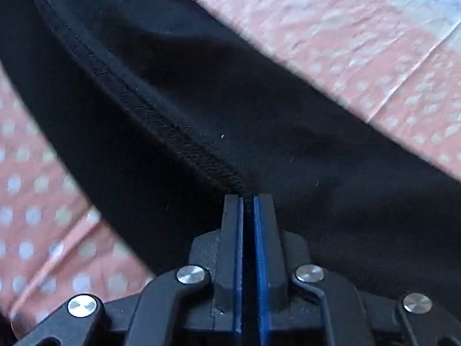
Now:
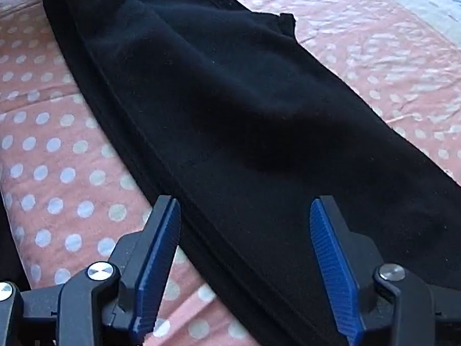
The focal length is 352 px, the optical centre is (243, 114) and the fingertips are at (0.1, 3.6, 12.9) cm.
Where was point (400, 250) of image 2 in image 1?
[283, 159]
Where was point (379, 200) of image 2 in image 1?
[257, 112]
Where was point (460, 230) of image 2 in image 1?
[354, 149]
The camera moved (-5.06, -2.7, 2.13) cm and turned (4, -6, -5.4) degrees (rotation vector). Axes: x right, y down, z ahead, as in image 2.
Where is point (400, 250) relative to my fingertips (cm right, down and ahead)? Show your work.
Same point in image 1: (283, 159)
Lens distortion: too large to triangulate
Estimated depth ≈ 16.6 cm
Right of the camera ≈ 8.5 cm
Down from the camera ≈ 7.4 cm
Offset = (right, down, depth) - fingertips = (8.5, 7.4, 16.6) - (0.1, 3.6, 12.9) = (8.4, 3.8, 3.7) cm
If I closed now, would that point be between the fingertips? no
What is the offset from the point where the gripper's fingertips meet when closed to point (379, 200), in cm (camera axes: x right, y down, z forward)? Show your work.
Same point in image 1: (257, 112)
Lens distortion: too large to triangulate
Estimated depth ≈ 18.7 cm
Right of the camera ≈ 7.8 cm
Down from the camera ≈ 5.0 cm
Offset = (right, down, depth) - fingertips = (7.8, 5.0, 18.7) - (0.1, 3.6, 12.9) = (7.7, 1.4, 5.8) cm
If I closed now, would that point be between the fingertips? no
